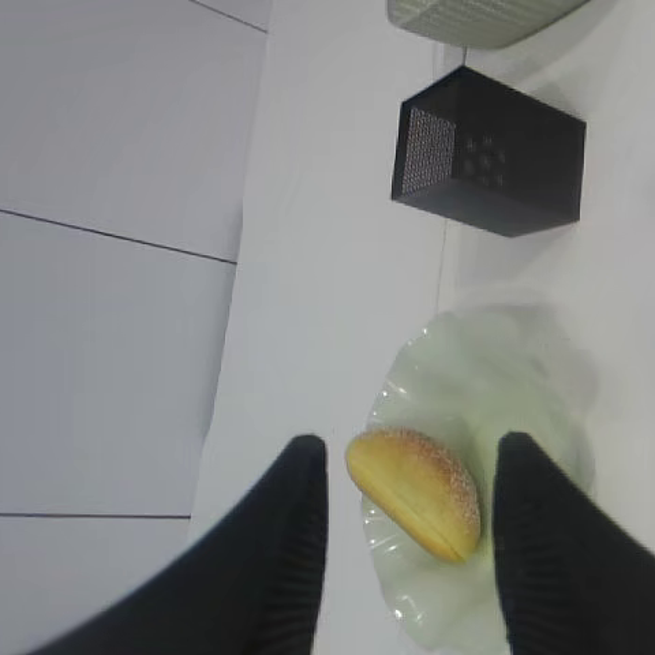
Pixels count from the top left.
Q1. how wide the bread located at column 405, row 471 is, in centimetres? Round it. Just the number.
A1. 6

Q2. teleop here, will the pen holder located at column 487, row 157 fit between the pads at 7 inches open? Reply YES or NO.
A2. YES

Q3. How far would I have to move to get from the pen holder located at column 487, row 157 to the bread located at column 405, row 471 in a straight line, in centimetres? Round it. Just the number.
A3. 22

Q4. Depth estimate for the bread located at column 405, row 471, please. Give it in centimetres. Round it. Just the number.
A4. 46

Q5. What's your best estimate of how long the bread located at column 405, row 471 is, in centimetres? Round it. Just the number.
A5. 11

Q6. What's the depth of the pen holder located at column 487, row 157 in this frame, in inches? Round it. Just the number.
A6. 16

